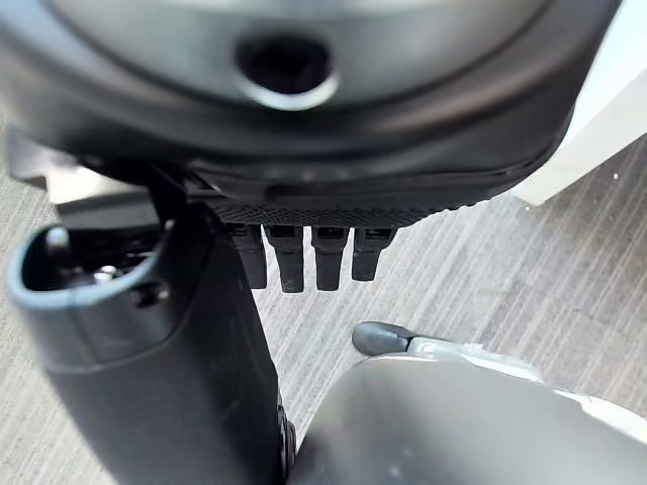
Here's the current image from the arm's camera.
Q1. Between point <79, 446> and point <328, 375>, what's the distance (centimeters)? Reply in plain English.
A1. Measured point to point, point <79, 446> and point <328, 375> are 54.0 centimeters apart.

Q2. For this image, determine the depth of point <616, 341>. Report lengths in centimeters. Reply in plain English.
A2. Point <616, 341> appears at a camera distance of 56.9 centimeters.

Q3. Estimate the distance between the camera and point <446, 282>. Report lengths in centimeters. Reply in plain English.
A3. The image puts point <446, 282> at a depth of 63.5 centimeters.

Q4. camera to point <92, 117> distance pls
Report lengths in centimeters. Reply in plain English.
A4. The z-distance from the camera to point <92, 117> is 4.5 centimeters.

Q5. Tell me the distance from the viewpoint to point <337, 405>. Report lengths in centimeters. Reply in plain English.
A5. The image puts point <337, 405> at a depth of 9.0 centimeters.

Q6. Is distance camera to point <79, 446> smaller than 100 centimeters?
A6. yes

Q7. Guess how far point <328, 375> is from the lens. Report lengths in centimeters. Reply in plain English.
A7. Point <328, 375> is at a depth of 67.0 centimeters.

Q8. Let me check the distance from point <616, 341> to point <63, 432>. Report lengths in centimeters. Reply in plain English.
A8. Taking depth into account, point <616, 341> and point <63, 432> are 113.5 centimeters apart.

